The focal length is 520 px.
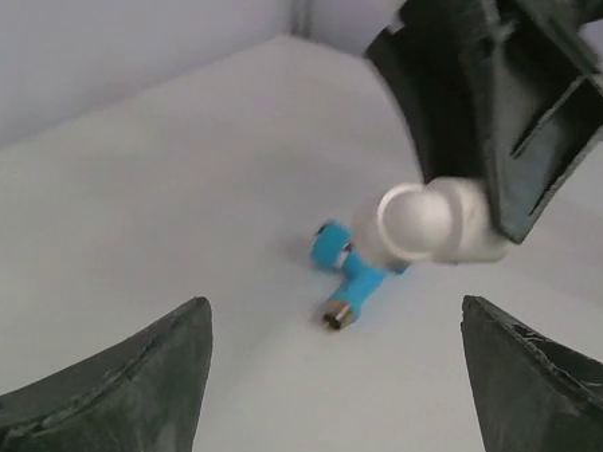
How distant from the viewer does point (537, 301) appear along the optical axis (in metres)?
0.43

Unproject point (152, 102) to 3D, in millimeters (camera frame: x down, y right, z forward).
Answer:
(-155, -186, 682)

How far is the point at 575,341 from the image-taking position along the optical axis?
401 mm

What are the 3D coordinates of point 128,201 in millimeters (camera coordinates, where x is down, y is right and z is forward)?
(-23, -166, 519)

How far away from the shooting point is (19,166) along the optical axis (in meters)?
0.56

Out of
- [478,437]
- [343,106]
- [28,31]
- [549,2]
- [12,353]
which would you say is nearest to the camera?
[549,2]

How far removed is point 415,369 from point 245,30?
0.63 m

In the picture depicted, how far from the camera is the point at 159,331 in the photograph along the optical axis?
11.8 cm

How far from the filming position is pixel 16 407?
79mm

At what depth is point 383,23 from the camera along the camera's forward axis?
830 millimetres

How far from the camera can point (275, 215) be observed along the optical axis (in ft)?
1.68

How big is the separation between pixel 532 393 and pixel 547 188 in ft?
0.47

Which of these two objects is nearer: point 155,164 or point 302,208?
point 302,208

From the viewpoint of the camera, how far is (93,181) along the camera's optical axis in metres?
0.54

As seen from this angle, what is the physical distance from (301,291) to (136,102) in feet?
1.25

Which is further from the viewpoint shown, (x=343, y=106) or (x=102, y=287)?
(x=343, y=106)

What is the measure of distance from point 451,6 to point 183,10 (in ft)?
1.87

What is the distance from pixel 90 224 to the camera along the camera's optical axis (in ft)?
1.61

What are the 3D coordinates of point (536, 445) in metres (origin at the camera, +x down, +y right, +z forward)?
(0.040, 0.043, 0.090)

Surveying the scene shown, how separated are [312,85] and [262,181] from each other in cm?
25.2

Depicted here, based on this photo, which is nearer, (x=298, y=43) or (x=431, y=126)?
(x=431, y=126)

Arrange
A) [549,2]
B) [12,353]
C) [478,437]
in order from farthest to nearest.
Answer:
[12,353]
[478,437]
[549,2]

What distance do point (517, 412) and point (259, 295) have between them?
340 millimetres
